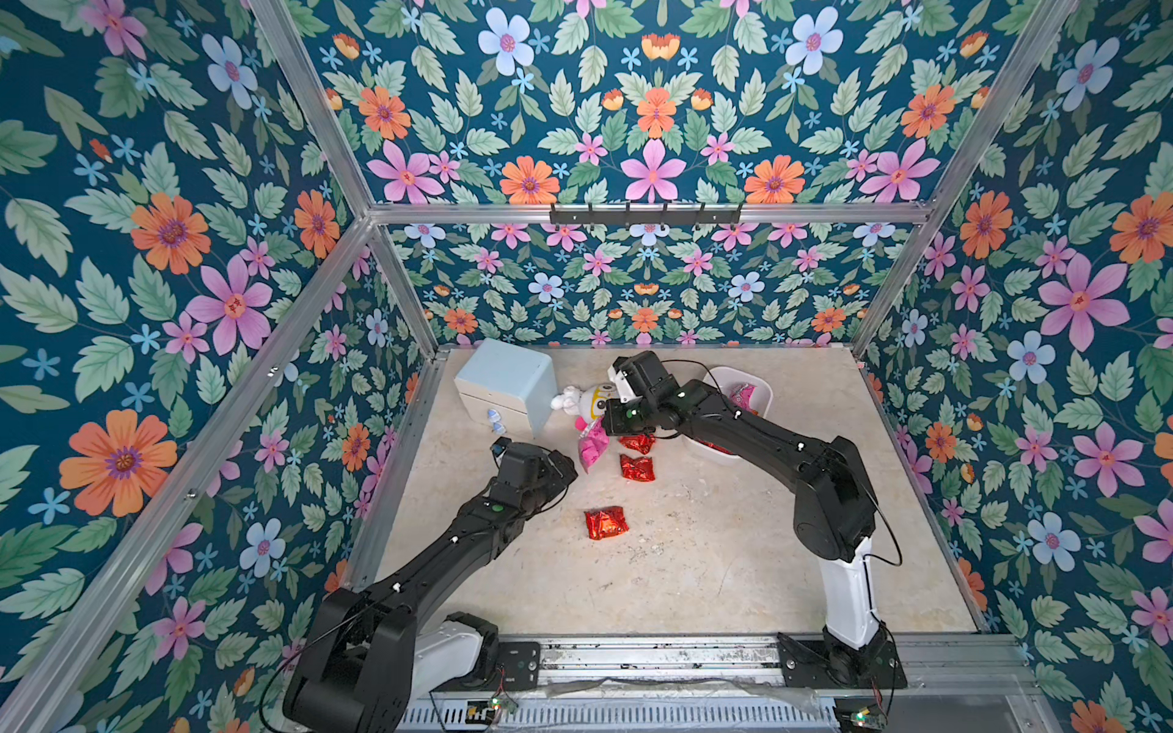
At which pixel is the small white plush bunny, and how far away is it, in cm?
(567, 400), 105.7 cm
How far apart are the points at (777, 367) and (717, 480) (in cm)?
39.2
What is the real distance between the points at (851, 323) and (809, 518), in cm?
86.1
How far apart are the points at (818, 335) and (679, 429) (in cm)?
75.9
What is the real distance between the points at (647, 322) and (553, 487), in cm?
57.3
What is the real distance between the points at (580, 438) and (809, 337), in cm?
75.8
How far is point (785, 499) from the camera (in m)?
0.96
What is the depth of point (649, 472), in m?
0.96
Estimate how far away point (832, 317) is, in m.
1.19
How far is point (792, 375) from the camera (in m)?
1.17
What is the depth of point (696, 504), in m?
0.94
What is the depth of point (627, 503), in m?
0.95
